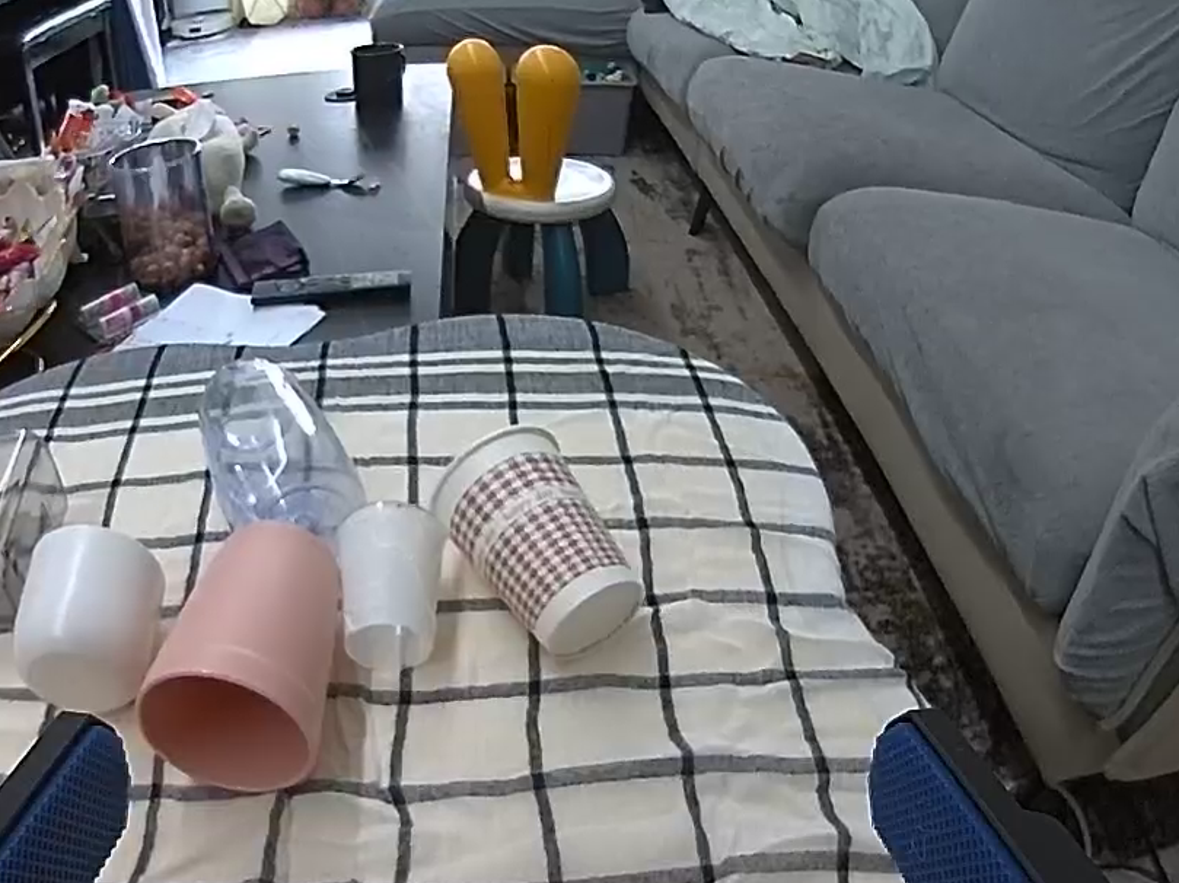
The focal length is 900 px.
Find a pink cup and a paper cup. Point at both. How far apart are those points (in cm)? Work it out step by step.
Pink cup: pixel (245, 656), depth ~ 32.0 cm
Paper cup: pixel (537, 539), depth ~ 39.0 cm
Gap across the image ~ 11.7 cm
Depth gap = 39.0 - 32.0 = 7.0 cm
Total distance = sqrt(gap across the image**2 + depth gap**2) = sqrt(11.7**2 + 7.0**2) = 13.6 cm
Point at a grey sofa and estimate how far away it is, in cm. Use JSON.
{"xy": [1140, 219], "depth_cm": 112.2}
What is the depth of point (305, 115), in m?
1.391
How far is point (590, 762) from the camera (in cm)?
36.0
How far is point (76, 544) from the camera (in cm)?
37.5
